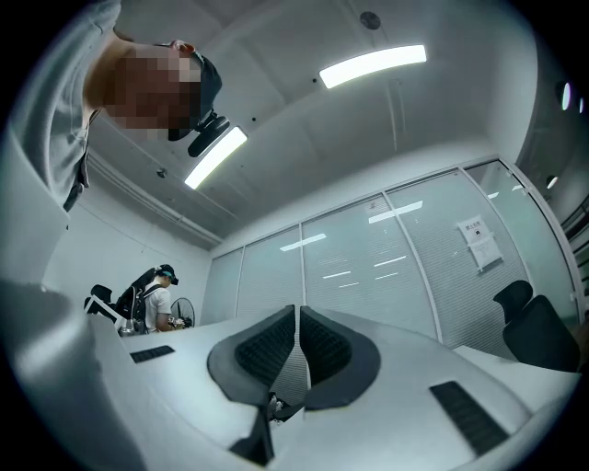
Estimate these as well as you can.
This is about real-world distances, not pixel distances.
straight-line distance pixel (247, 188) to pixel (310, 190): 158 cm
pixel (310, 190) z distance from camera: 221 cm
z offset pixel (387, 154) from pixel (368, 252): 43 cm
nearest to cam (pixel (328, 219)|pixel (247, 188)): pixel (328, 219)
distance camera to pixel (250, 141): 215 cm
